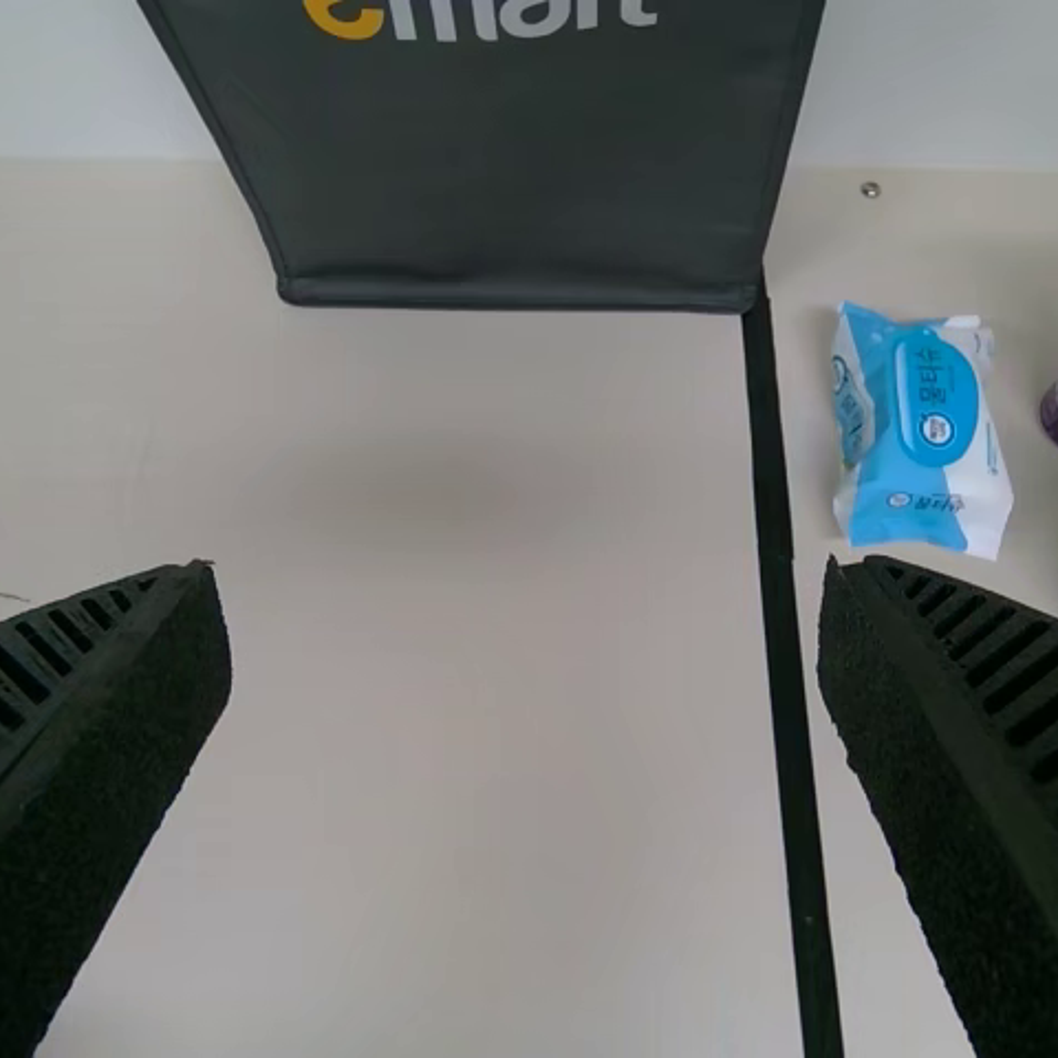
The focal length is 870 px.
Is the blue wipes pack narrower than a width of 0.05 m? (Y/N)
=> N.
Which side of the image should the blue wipes pack move toward to become horizontally centred?
=> Left.
